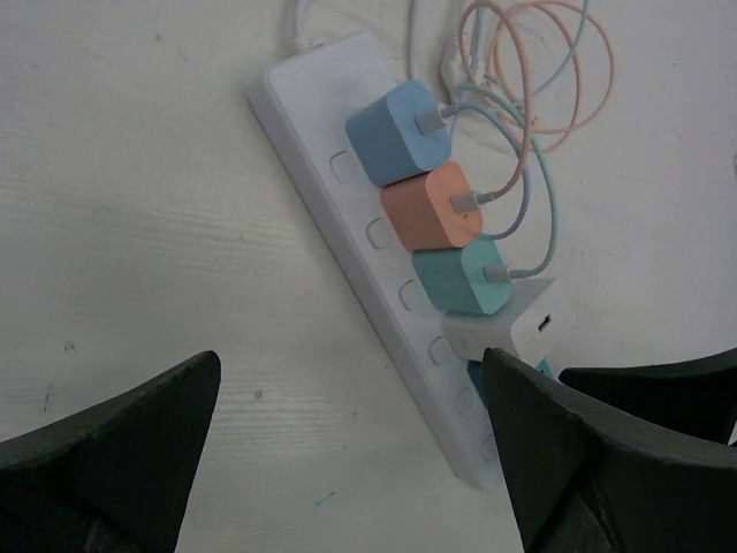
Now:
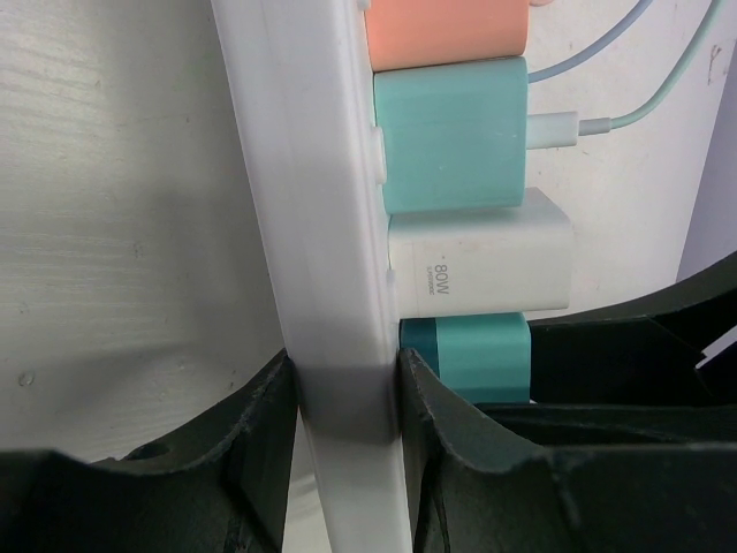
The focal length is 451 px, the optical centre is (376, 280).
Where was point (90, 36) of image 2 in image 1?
[297, 224]
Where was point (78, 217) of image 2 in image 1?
[287, 309]
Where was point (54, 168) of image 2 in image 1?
[279, 286]
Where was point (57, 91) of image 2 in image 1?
[283, 250]
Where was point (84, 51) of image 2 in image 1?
[295, 231]
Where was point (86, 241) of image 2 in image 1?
[289, 321]
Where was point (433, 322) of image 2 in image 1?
[478, 365]
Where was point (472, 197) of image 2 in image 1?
[490, 288]
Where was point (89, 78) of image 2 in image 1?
[295, 243]
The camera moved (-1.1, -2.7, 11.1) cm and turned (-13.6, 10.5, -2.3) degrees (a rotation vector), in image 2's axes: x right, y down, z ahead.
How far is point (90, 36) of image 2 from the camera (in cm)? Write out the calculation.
Match in image 1: (297, 224)
Lens distortion: small
Corrected for the turn = (297, 224) rotated by (13.6, -10.5, 2.3) degrees = (204, 98)
Disparity in x = 204 - 90 = 114 px
Pixels from centre = 204 - 376 = -172 px
Depth = (focal length * move right - pixels from centre * move ahead) / disparity = (451 * (-1.1) - (-172) * 11.1) / 114 = (-496.1 - (-1909.2)) / 114 = 1413.1 / 114 = 12.4 cm
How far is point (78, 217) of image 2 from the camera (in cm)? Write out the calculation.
Match in image 1: (287, 309)
Lens distortion: small
Corrected for the turn = (287, 309) rotated by (13.6, -10.5, 2.3) degrees = (196, 194)
Disparity in x = 196 - 78 = 118 px
Pixels from centre = 196 - 376 = -180 px
Depth = (focal length * move right - pixels from centre * move ahead) / disparity = (451 * (-1.1) - (-180) * 11.1) / 118 = (-496.1 - (-1998)) / 118 = 1501.9 / 118 = 12.7 cm
